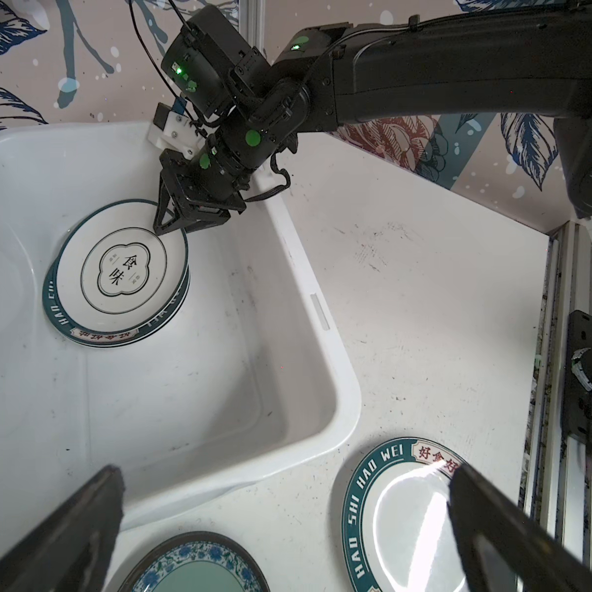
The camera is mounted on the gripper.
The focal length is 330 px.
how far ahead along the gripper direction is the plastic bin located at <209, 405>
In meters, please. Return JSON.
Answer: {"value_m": 0.237}
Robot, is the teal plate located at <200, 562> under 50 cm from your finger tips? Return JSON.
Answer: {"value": true}
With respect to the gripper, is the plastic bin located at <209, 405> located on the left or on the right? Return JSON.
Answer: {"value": "left"}
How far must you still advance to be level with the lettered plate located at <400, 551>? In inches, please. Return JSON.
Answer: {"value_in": 5.2}
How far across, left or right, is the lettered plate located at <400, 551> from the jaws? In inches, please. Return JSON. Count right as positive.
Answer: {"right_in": 4.8}
